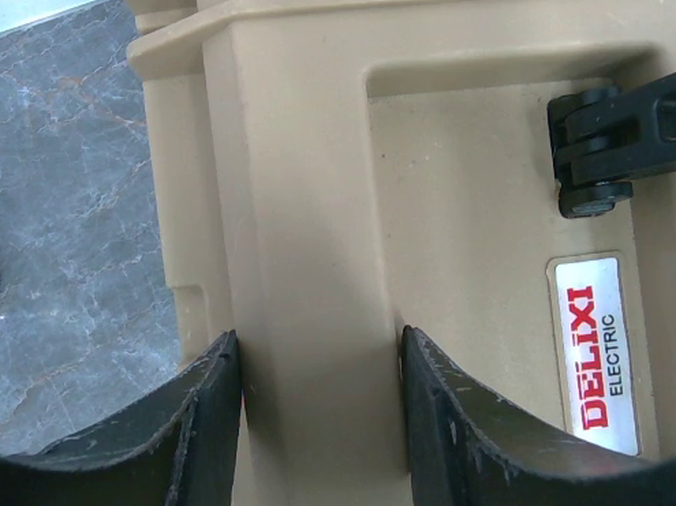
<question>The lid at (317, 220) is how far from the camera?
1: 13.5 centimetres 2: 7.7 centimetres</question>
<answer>1</answer>
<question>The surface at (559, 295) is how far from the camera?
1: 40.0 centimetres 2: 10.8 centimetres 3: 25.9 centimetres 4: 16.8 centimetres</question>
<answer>4</answer>
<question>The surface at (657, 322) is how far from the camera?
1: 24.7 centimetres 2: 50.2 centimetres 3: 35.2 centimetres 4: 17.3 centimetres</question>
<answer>4</answer>
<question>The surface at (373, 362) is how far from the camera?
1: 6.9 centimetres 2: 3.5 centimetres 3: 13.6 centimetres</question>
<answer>3</answer>
